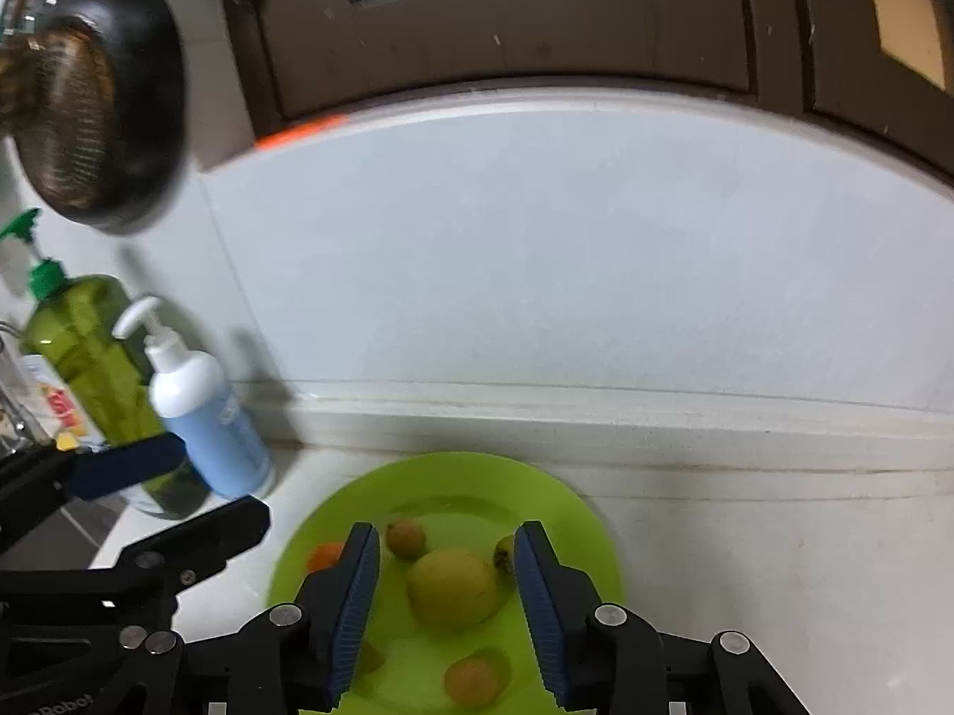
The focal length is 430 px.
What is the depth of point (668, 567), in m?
0.242
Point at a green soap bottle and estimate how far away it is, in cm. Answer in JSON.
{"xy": [83, 349], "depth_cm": 22.2}
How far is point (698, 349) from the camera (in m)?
0.244
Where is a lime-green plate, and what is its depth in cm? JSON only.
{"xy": [567, 510], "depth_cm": 26.8}
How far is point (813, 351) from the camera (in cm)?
21.4
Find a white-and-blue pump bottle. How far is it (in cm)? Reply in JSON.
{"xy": [209, 412], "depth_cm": 27.0}
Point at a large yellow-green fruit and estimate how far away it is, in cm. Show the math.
Location: (453, 587)
Edge pixels: (408, 599), (498, 579)
Span in pixels = sqrt((498 - 408)^2 + (599 - 579)^2) = 92 px
Actual span ≈ 4.9 cm
Depth = focal length * actual span / span in pixels = 430 * 4.9 / 92 = 22.9 cm
